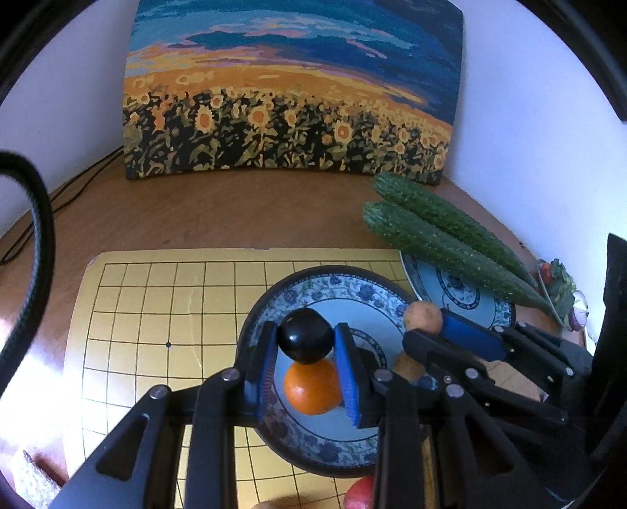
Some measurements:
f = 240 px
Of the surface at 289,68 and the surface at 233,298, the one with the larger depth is the surface at 289,68.
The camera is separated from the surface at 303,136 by 265 millimeters.
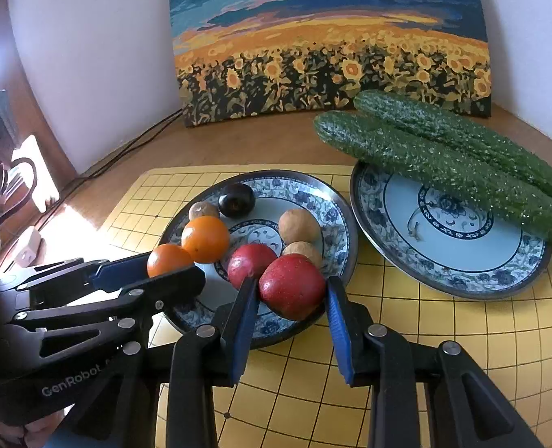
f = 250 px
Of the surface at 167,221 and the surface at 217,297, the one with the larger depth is the surface at 167,221.
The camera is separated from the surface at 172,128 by 411 millimeters.
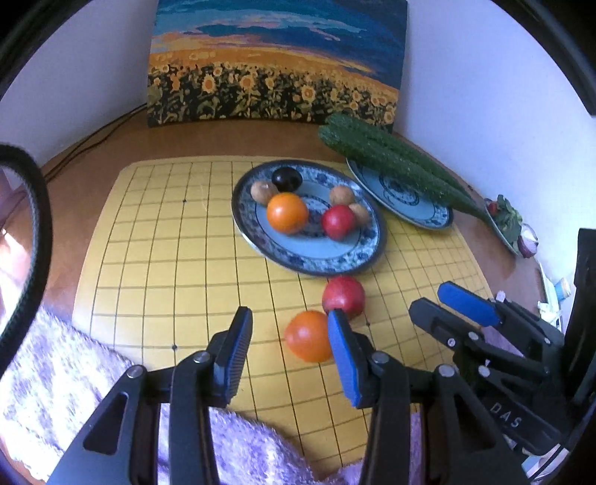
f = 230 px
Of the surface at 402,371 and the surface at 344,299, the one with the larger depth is the surface at 344,299.
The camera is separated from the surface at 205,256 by 171 millimeters.
